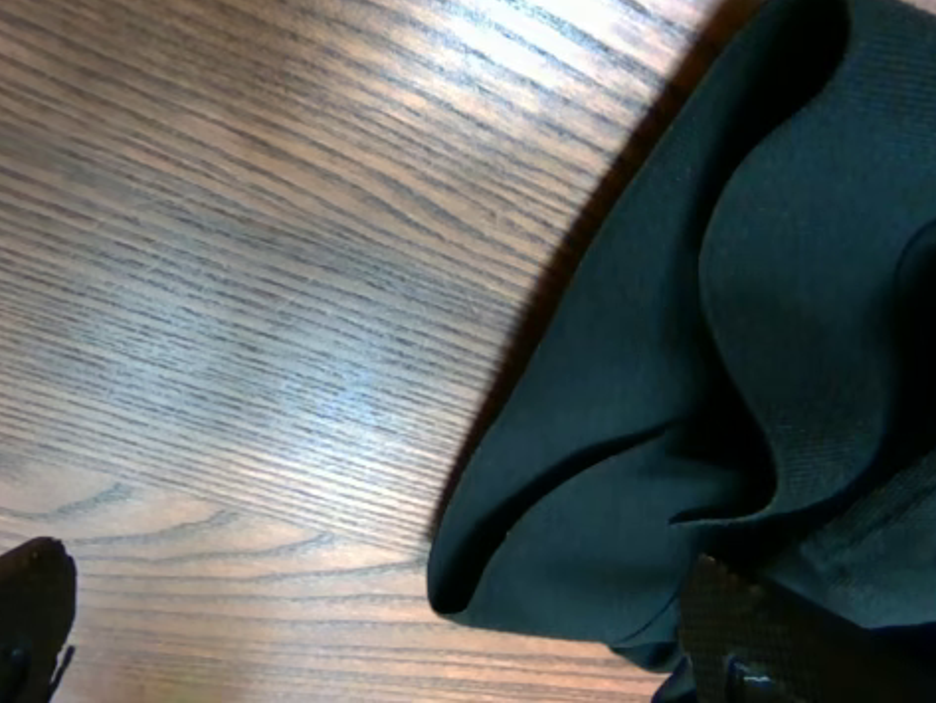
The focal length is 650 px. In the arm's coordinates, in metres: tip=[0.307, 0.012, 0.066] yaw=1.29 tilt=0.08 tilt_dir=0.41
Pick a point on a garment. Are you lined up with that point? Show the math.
Garment: at (756, 416)
Where the gripper would land: (364, 334)
Gap right in the image: about 0.102 m
Gap up in the image: about -0.022 m
Image right, in the arm's axes = (cos(yaw), sin(yaw)) = (cos(1.29), sin(1.29)) = (0.277, 0.961)
Image up, in the arm's axes = (-sin(yaw), cos(yaw)) = (-0.961, 0.277)
Move = gap right * image right + gap up * image up = 0.102 * (0.277, 0.961) + (-0.022) * (-0.961, 0.277) = (0.049, 0.092) m
Goal = tip + move = (0.307, 0.012) + (0.049, 0.092) = (0.356, 0.104) m
Length of the move = sqrt(0.049^2 + 0.092^2) = 0.104 m
Lined up (within 0.02 m)? 0.104 >= 0.02, so no
